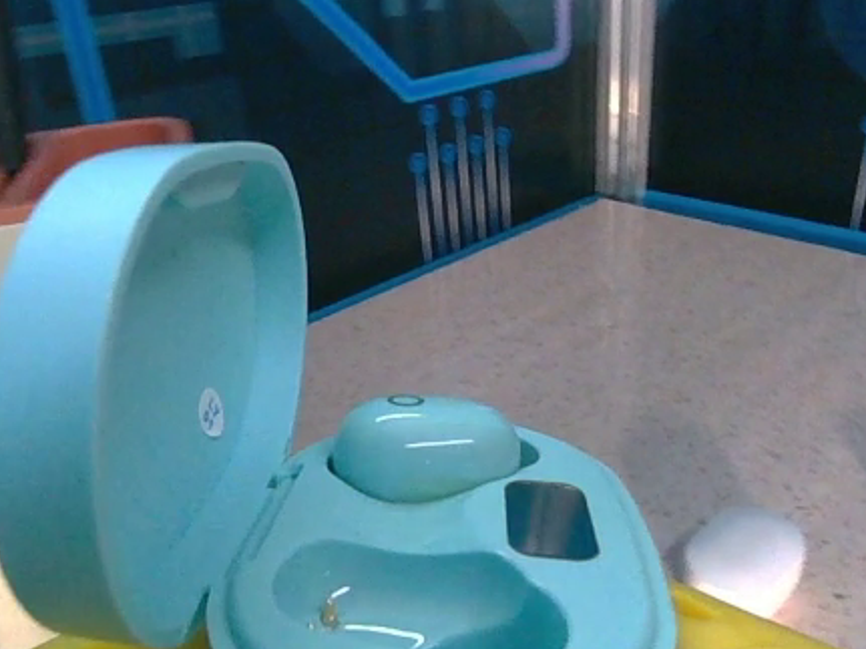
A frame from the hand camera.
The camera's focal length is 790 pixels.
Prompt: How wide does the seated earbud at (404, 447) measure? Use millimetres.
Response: approximately 11 millimetres

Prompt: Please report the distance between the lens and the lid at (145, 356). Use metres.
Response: approximately 0.068 metres

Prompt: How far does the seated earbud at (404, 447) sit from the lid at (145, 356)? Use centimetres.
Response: approximately 2.8 centimetres

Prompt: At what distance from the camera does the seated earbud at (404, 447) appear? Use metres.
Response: approximately 0.082 metres

